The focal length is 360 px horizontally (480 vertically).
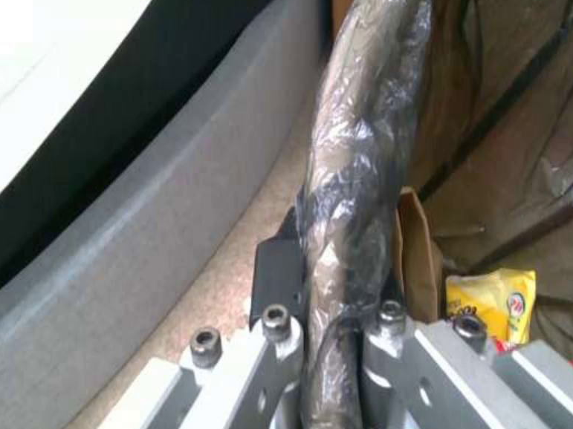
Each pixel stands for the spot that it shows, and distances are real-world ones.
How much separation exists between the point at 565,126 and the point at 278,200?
49.2 cm

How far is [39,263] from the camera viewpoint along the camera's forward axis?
1.215 feet

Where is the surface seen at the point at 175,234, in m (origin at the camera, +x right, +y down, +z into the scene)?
(-0.152, 0.021, 0.503)

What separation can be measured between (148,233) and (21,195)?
0.147m

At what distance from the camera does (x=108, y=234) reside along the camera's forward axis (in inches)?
15.86

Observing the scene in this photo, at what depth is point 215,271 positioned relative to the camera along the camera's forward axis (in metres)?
0.609

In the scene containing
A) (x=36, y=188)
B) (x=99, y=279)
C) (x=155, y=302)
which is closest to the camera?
(x=36, y=188)

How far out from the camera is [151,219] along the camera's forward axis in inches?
17.77

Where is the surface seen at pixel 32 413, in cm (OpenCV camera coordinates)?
(-29.0, 17.0, 41.0)

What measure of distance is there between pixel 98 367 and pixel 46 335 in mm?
101

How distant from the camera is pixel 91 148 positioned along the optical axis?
1.234ft

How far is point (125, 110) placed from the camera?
0.398 metres

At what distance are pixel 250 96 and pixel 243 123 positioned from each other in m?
0.033

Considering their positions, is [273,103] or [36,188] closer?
[36,188]

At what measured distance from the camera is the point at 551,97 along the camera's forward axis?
191 millimetres

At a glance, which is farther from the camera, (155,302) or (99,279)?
(155,302)

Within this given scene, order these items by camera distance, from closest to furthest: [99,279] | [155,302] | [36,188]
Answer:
[36,188] < [99,279] < [155,302]

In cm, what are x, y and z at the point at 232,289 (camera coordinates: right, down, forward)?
(-8.7, 9.1, 58.9)

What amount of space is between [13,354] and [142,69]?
0.255 metres

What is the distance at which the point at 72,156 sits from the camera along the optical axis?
0.358 m

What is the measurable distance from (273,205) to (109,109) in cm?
33.0

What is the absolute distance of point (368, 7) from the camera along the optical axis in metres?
0.128

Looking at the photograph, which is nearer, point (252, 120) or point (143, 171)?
point (143, 171)
